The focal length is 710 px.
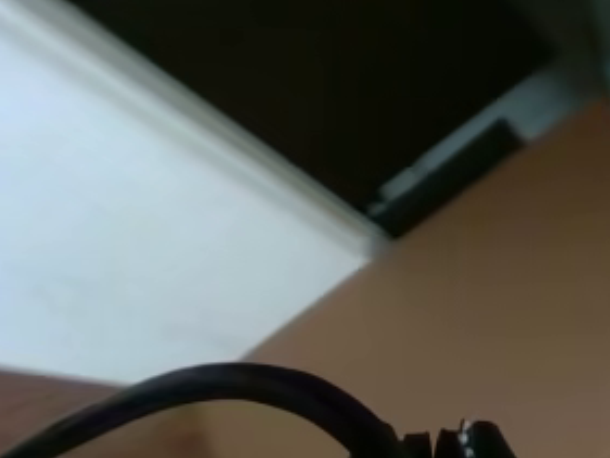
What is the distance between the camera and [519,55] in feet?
3.079

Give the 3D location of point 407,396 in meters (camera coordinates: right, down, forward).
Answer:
(0.142, 0.229, 0.965)

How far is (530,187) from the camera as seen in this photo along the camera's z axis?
3.138 feet

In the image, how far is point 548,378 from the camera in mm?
875

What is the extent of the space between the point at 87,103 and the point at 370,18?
514 mm

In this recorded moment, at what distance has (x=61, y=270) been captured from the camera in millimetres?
777

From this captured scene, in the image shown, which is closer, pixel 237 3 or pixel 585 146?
pixel 585 146

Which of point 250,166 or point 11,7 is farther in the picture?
point 250,166

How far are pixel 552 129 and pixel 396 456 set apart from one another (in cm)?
96.3

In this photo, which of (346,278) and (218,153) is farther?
(346,278)

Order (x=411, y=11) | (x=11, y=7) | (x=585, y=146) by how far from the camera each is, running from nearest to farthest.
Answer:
(x=11, y=7) → (x=585, y=146) → (x=411, y=11)

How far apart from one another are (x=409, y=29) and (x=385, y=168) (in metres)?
0.205

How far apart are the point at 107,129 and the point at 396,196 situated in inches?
17.90

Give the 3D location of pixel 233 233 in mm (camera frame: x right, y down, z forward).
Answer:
(-79, 5, 857)

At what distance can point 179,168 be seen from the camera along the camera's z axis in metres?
0.732

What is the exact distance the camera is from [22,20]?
0.548 m

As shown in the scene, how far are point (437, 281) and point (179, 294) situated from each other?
34.8cm

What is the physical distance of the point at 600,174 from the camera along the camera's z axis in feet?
2.981

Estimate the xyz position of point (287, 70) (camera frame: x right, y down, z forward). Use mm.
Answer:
(-21, -225, 1018)

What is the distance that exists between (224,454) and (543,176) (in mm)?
617

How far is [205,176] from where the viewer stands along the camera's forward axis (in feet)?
2.492

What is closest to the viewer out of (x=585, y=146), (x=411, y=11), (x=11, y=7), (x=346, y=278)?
(x=11, y=7)

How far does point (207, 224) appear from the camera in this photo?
0.825m
